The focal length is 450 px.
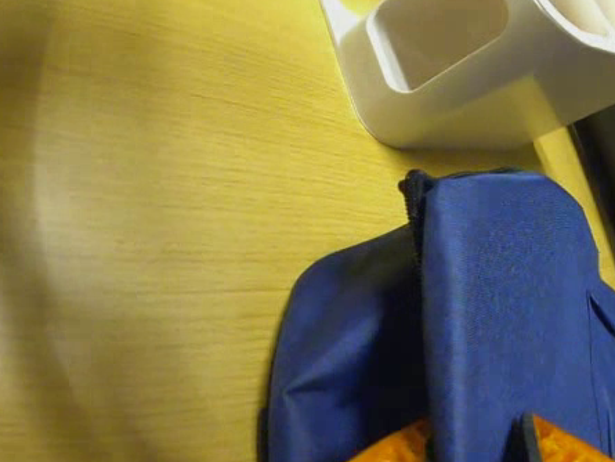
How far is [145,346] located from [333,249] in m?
0.098

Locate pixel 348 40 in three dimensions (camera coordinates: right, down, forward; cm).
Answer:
(1.6, -12.9, 24.7)

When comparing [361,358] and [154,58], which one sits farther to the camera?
[154,58]

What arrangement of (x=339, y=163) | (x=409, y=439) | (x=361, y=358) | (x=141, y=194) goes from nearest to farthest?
(x=409, y=439) → (x=361, y=358) → (x=141, y=194) → (x=339, y=163)

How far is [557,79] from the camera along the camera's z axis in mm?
188

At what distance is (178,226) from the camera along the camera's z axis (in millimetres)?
165

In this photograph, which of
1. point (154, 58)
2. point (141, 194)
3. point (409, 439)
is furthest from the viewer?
point (154, 58)

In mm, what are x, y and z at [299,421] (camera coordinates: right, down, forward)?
(-7, 66, 129)

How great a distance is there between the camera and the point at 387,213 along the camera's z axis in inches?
8.98

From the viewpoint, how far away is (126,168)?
0.523 ft

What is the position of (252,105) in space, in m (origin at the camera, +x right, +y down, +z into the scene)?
(-0.030, -0.065, 0.204)

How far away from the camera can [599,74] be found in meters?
0.187

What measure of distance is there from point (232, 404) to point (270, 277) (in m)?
0.058

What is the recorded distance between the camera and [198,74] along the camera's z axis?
7.58 inches

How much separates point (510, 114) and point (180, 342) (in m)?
0.221

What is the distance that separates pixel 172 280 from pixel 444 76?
161 mm

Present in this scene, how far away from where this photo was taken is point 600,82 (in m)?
0.203

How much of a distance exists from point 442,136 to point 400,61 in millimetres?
57

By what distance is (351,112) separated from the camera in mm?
244

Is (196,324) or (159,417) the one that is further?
(196,324)

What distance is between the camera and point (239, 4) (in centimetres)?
22.1

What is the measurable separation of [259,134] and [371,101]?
0.242 feet

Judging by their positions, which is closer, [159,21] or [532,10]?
[532,10]
